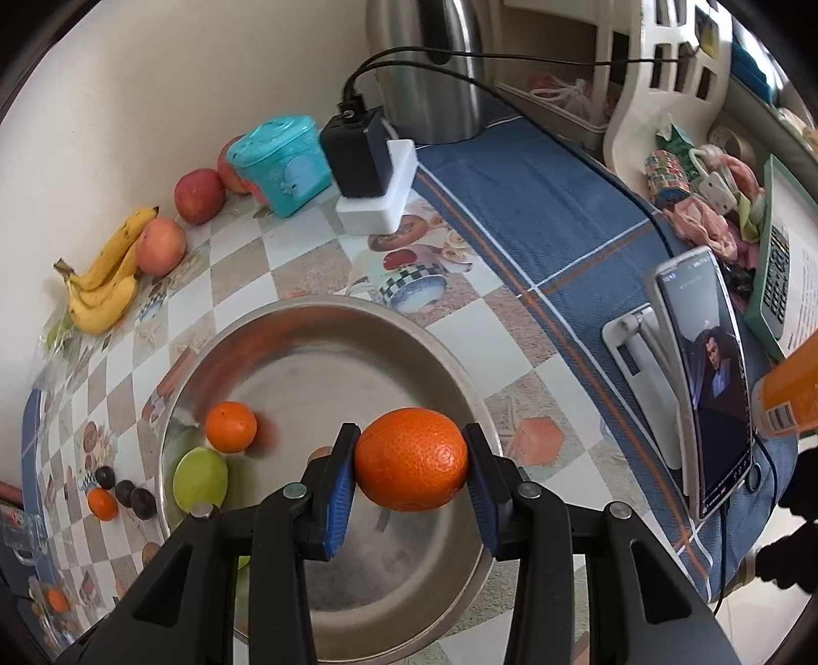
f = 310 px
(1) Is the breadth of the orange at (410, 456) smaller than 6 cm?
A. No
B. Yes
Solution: B
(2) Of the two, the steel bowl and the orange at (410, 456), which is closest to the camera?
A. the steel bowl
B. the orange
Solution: B
